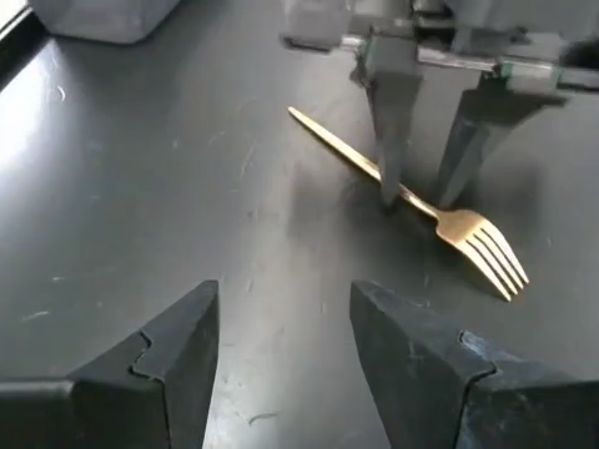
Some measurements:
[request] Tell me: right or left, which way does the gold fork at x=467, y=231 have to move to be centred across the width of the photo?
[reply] left
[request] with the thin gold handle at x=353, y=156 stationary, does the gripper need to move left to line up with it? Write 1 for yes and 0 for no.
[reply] 0
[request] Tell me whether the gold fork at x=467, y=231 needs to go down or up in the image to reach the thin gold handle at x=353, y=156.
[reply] up
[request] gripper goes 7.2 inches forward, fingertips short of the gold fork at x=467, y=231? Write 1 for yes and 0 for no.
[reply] 0
